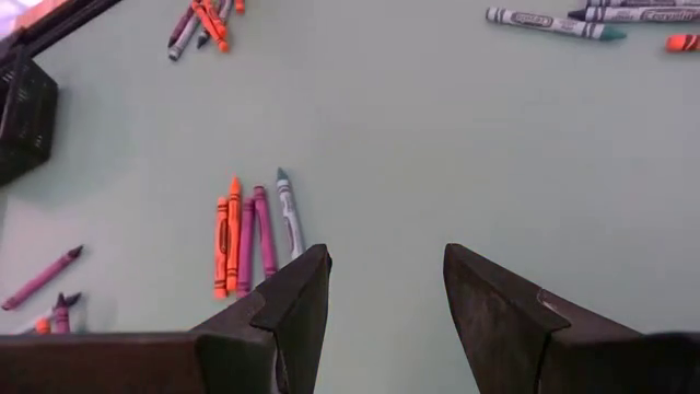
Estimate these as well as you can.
- Under 400 mm from my fingertips to the group @ x=254, y=232? Write 1 for yes and 0 for no.
- 1
